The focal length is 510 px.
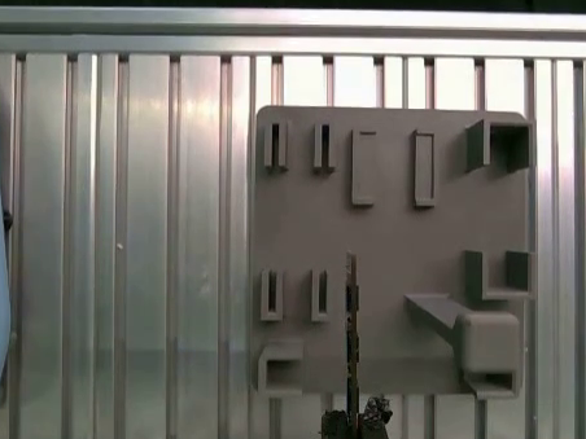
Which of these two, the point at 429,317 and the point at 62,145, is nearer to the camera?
the point at 429,317

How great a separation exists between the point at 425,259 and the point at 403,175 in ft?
0.22

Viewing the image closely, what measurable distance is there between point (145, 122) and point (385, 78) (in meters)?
0.19

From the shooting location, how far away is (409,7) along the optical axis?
1211 millimetres

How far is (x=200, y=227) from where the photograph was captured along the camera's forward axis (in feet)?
1.30

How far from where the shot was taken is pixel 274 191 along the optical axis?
0.39 metres

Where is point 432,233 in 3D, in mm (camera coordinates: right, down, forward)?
(107, 11, 386)

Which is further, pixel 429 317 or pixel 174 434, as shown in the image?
pixel 174 434

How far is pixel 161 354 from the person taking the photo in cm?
39.7

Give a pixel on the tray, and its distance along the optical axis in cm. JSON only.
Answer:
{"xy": [390, 253], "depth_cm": 38.7}

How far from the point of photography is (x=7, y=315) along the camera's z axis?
369 millimetres

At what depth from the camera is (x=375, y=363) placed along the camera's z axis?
0.39 metres

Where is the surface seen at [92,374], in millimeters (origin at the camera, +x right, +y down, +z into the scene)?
(-153, 119, 399)

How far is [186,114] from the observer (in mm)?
400

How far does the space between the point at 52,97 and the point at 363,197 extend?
25.1 centimetres

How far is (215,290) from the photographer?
397 millimetres

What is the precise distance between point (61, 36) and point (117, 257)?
0.578 feet
